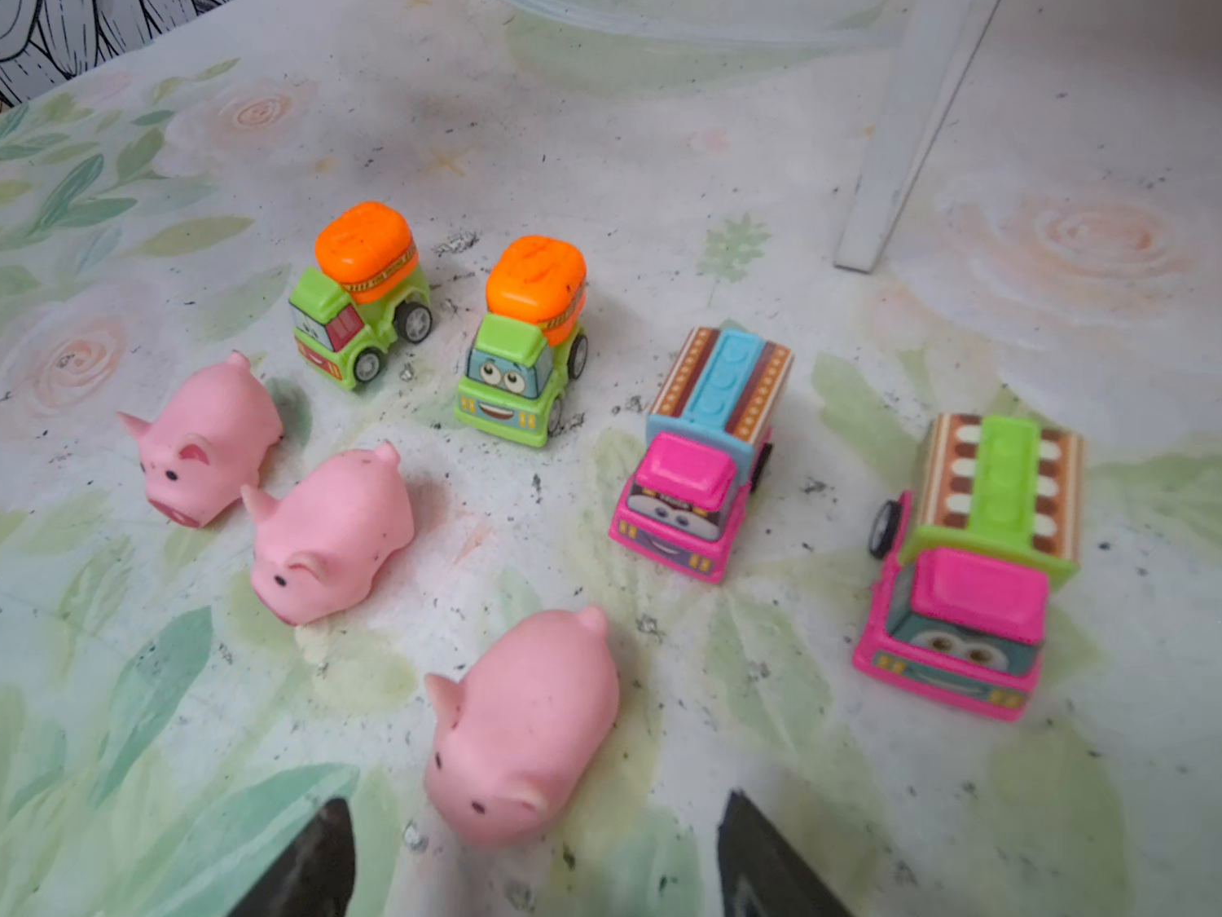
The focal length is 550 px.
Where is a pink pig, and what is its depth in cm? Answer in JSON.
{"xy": [525, 719], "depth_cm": 10.5}
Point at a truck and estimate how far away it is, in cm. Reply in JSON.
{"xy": [677, 518], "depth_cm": 12.7}
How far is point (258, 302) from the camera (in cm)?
22.2
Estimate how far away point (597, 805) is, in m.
0.119
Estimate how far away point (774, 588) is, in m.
0.136
